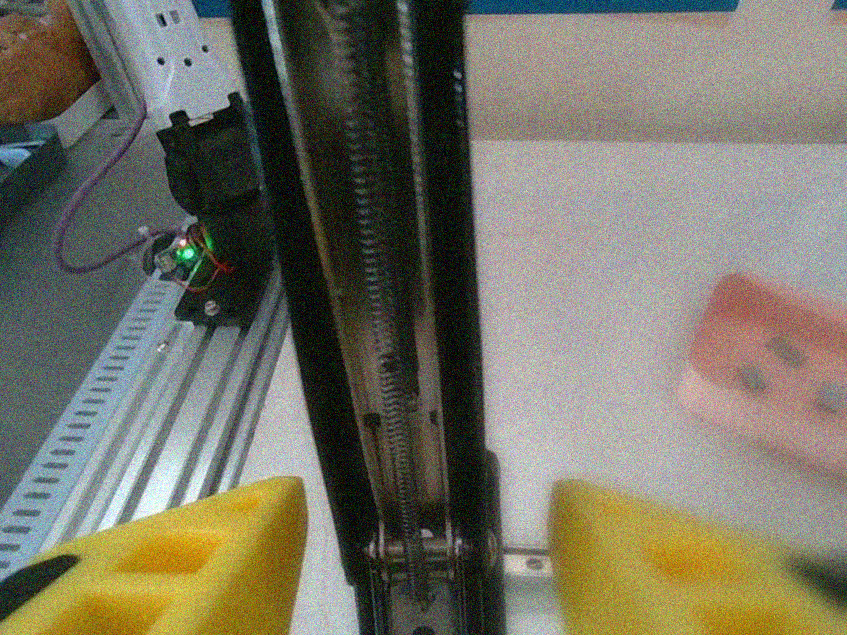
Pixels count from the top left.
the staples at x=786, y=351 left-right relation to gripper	Right
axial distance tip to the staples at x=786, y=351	28 cm
